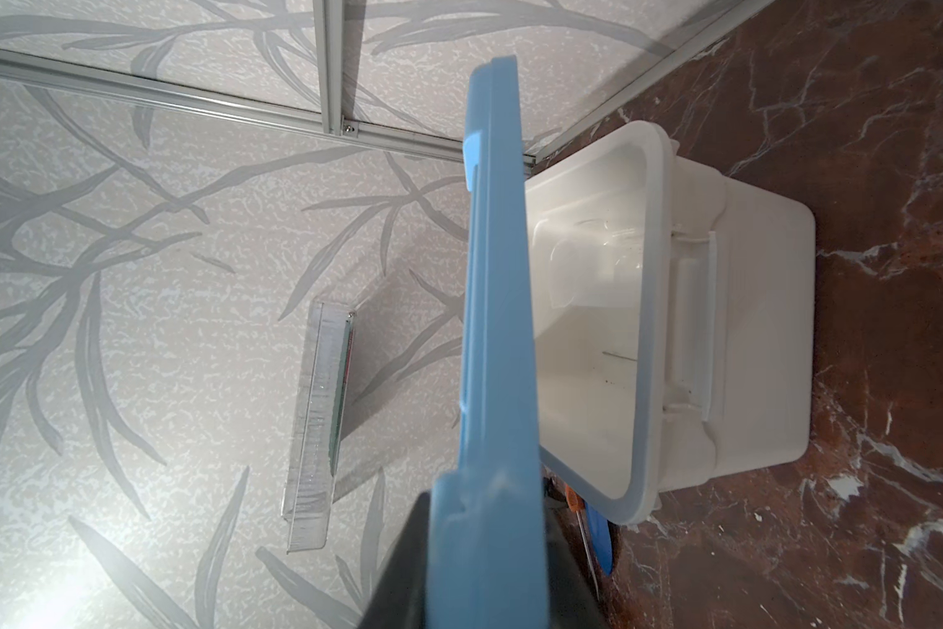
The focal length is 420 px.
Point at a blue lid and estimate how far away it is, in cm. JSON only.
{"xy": [474, 530], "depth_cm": 6.0}
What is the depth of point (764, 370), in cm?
29.1
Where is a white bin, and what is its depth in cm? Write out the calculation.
Location: (672, 258)
Opposite edges: (665, 134), (686, 486)
Apparent size = √((686 - 665)² + (486 - 134)²) = 353 px
Physical size ≈ 20.3 cm
Distance from the camera = focal length · physical size / apparent size = 420 · 20.3 / 353 = 24.2 cm
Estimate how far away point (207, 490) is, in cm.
69.9
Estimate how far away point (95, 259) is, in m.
0.669
